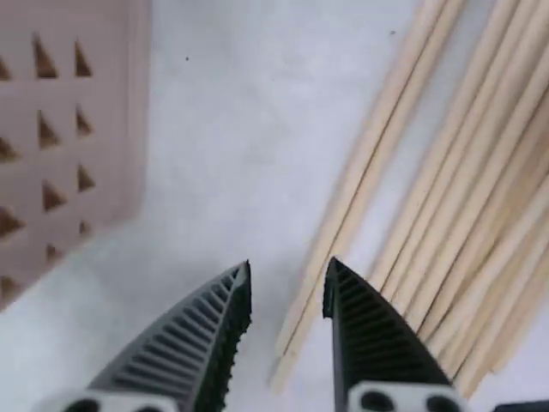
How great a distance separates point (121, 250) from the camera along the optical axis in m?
0.159

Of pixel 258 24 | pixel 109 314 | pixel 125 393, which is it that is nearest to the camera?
pixel 125 393

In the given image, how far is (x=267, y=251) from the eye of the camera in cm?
15.6

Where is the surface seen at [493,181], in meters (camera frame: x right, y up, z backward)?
(0.081, 0.007, -0.139)

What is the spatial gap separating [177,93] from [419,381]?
0.361 ft

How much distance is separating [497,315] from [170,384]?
0.137 metres

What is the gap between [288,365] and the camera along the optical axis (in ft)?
0.582

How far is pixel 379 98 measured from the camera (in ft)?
0.434

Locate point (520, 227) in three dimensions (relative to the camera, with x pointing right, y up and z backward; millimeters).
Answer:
(94, -10, -145)

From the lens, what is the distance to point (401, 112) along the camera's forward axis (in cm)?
13.3

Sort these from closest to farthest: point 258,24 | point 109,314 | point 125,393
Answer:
point 125,393, point 258,24, point 109,314

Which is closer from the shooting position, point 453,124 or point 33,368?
point 453,124

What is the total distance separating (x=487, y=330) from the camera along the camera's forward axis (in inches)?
6.37

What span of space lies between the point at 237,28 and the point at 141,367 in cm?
10.1

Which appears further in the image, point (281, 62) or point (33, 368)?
point (33, 368)

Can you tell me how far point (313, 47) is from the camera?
0.127 m

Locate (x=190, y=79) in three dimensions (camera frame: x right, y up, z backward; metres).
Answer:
(-0.026, 0.041, -0.132)

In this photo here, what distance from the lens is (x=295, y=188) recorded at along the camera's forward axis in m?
0.146

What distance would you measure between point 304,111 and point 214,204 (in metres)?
0.048

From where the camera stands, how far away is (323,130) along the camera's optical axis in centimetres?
13.7

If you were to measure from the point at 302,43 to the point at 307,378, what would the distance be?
140 millimetres

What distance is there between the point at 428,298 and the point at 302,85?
98 millimetres
